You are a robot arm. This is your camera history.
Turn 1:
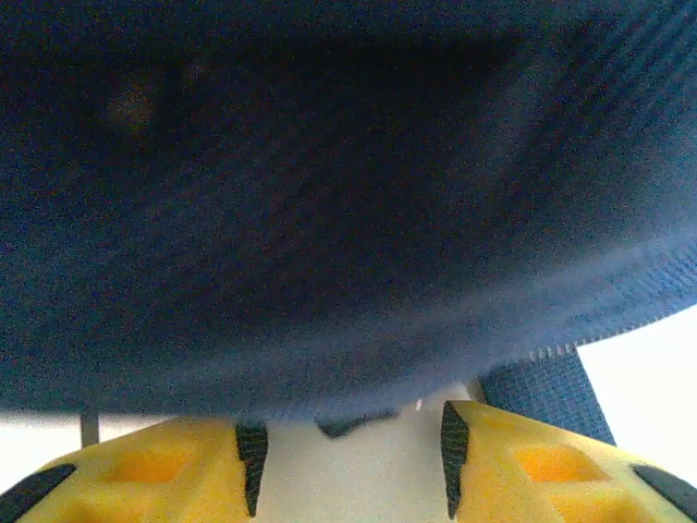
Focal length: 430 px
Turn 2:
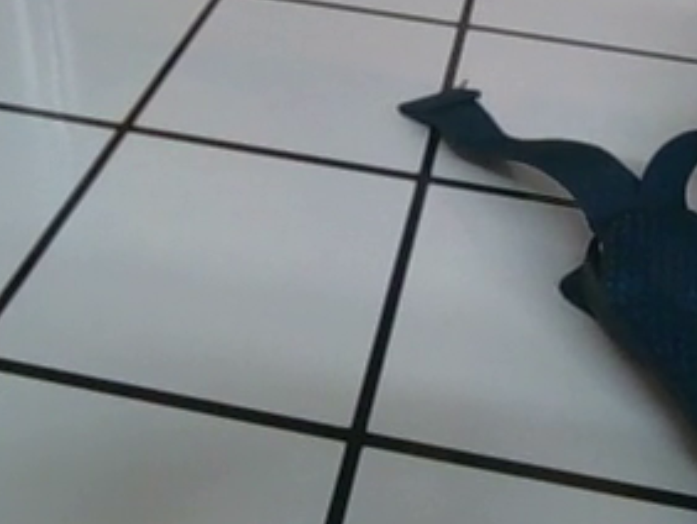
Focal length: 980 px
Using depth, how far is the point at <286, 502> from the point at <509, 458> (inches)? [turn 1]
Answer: 1.9
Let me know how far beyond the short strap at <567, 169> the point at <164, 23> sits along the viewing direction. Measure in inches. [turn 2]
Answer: 3.5
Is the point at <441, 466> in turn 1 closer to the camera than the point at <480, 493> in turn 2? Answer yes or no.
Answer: Yes.
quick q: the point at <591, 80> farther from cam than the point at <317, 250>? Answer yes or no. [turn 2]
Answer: Yes.
